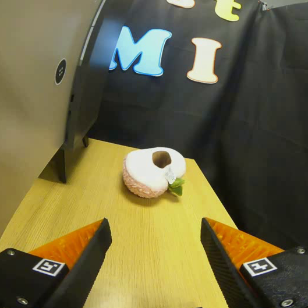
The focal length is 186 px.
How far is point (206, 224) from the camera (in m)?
0.13
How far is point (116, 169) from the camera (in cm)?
53.9
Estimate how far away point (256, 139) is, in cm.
76.9
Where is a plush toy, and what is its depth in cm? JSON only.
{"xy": [153, 172], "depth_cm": 43.9}
